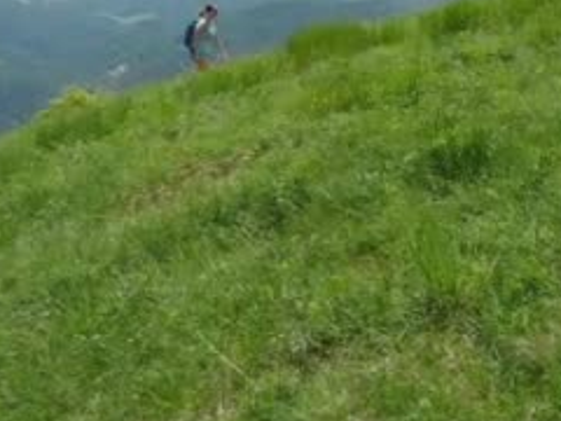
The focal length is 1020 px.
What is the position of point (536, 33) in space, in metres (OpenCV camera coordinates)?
(2.75, -1.89, 10.69)

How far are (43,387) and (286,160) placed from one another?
324cm

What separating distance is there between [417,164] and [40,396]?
11.1ft

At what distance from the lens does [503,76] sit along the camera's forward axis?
971 centimetres

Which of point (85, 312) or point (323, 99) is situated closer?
point (85, 312)

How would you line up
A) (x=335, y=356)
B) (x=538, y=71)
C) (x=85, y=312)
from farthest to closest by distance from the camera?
(x=538, y=71) → (x=85, y=312) → (x=335, y=356)

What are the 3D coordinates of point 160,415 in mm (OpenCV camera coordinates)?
(-718, 1226, 6302)

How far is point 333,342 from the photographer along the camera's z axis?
634 centimetres

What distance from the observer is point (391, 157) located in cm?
859

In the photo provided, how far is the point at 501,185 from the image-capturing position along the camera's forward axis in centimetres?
739

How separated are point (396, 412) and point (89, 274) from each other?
3828 mm

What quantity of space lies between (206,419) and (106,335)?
1601 mm

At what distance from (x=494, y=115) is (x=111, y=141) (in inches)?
201

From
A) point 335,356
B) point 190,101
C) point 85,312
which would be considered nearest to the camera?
point 335,356

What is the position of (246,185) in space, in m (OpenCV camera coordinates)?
(-0.29, -0.22, 8.96)

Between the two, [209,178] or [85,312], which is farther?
[209,178]

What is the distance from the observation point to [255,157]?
32.6 feet

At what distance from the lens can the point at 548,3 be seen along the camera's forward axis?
11.8 m

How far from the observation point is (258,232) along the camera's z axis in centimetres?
832

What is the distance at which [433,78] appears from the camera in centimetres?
1015

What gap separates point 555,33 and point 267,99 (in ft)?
10.8

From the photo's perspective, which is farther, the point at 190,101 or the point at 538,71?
the point at 190,101

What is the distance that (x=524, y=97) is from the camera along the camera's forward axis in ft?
29.3
